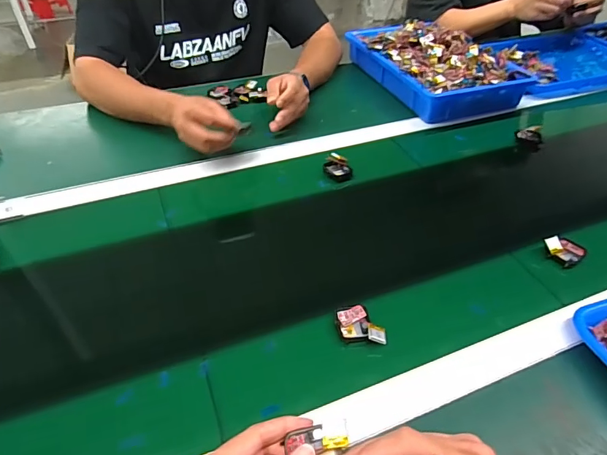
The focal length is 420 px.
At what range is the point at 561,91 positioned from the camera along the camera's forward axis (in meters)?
0.900

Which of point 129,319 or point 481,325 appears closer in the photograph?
point 481,325

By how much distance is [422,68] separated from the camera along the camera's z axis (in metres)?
0.826

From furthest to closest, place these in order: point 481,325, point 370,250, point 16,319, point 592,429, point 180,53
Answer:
point 370,250 → point 180,53 → point 16,319 → point 481,325 → point 592,429

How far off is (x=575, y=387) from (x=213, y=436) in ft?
1.147

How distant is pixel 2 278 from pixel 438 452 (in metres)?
0.644

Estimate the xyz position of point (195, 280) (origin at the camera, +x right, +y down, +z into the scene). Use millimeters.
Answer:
(-226, 111, 887)

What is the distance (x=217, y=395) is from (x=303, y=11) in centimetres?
84.7

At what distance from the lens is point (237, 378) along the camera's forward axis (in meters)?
0.421

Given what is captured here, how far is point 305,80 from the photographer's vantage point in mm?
812

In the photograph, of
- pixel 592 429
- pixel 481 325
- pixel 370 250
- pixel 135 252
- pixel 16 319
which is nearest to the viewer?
pixel 592 429

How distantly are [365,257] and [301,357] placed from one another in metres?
0.628

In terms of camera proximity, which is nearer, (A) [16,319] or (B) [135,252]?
(A) [16,319]

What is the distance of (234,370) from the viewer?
1.406 feet

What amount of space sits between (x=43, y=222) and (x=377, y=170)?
51.3cm

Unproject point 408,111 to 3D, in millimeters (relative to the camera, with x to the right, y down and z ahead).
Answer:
(205, -228, 827)

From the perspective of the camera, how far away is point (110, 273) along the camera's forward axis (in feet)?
2.632

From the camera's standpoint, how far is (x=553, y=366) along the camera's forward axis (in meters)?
0.420

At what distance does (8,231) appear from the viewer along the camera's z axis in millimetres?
597

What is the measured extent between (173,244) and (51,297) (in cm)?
23.2

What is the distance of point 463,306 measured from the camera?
1.617 ft

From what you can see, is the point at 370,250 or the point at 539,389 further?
the point at 370,250

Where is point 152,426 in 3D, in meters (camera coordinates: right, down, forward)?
(-0.139, 0.183, 0.391)
